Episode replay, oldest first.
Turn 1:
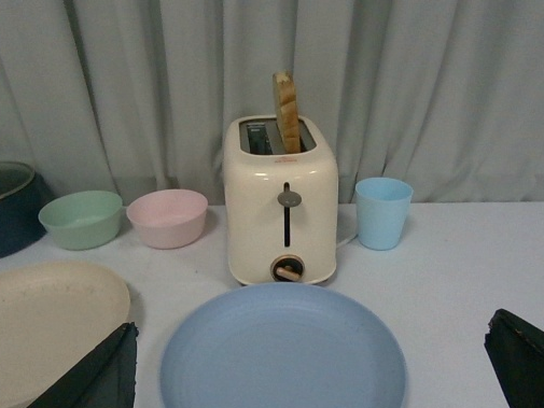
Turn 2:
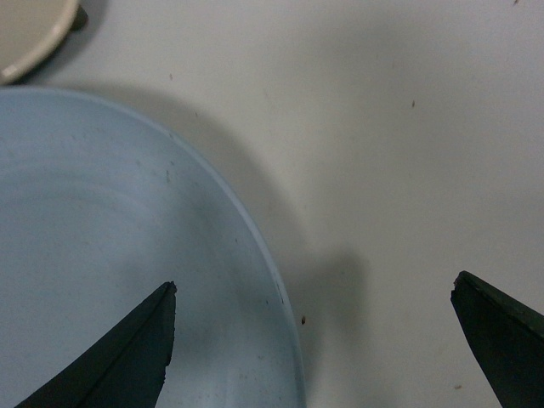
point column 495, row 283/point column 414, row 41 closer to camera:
Point column 495, row 283
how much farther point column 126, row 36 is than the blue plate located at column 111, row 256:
33 mm
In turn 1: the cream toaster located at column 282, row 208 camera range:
466 mm
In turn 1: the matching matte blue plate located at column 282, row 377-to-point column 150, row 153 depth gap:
267 mm
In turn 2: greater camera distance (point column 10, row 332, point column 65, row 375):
Point column 10, row 332
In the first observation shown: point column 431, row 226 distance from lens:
665 mm
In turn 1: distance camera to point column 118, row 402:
87 mm
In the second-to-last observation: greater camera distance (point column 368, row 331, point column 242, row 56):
Point column 242, row 56
